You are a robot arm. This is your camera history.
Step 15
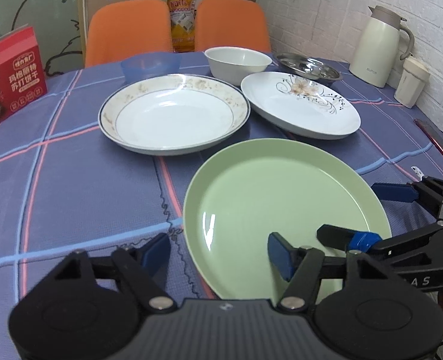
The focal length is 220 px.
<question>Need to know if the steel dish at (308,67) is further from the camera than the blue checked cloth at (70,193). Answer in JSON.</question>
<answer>{"value": true}</answer>
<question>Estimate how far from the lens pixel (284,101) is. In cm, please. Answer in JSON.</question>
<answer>{"value_cm": 32.2}</answer>
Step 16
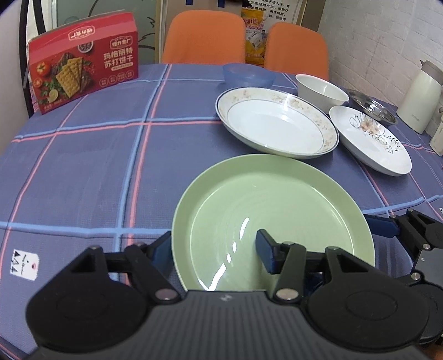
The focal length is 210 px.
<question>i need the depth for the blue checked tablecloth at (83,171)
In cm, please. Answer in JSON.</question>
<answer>{"value_cm": 18.7}</answer>
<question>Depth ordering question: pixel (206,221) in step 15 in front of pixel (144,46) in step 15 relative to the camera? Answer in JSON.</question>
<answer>{"value": true}</answer>
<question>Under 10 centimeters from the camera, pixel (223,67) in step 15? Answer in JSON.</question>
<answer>{"value": false}</answer>
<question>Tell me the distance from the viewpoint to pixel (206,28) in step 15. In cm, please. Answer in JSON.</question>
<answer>{"value_cm": 79.5}</answer>
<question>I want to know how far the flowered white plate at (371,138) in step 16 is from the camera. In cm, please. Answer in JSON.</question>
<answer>{"value_cm": 32.2}</answer>
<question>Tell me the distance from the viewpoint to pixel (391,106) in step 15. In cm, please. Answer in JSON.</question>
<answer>{"value_cm": 42.6}</answer>
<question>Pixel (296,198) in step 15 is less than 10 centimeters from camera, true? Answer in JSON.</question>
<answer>{"value": false}</answer>
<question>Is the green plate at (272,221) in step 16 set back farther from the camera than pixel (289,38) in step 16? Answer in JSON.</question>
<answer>{"value": false}</answer>
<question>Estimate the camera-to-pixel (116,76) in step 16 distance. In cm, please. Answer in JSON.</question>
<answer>{"value_cm": 32.8}</answer>
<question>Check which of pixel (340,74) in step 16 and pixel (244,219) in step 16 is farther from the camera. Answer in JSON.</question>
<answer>{"value": "pixel (340,74) in step 16"}</answer>
